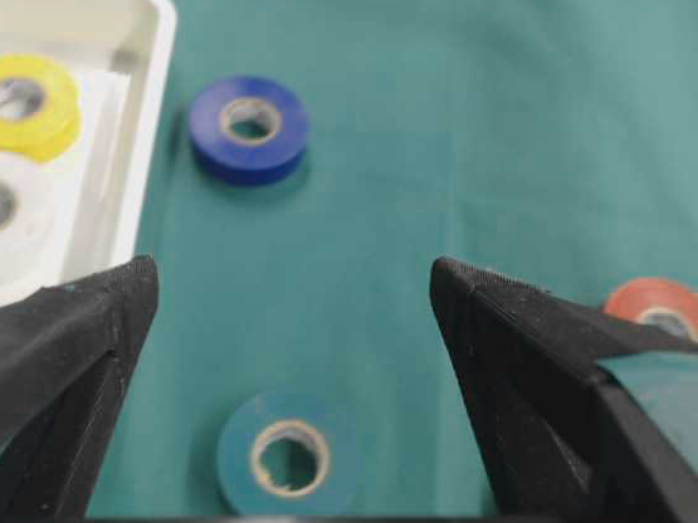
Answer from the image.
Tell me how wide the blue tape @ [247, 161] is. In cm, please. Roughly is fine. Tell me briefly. I'd put it at 7 cm.
